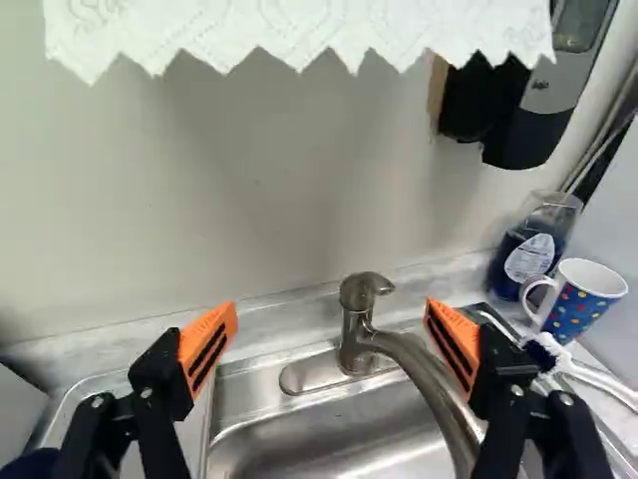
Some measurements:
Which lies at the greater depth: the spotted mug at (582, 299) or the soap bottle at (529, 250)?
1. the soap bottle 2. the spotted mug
1
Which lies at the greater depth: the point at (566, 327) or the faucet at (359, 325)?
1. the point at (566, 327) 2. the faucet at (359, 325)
1
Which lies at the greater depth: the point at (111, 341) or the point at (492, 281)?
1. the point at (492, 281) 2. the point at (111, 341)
1
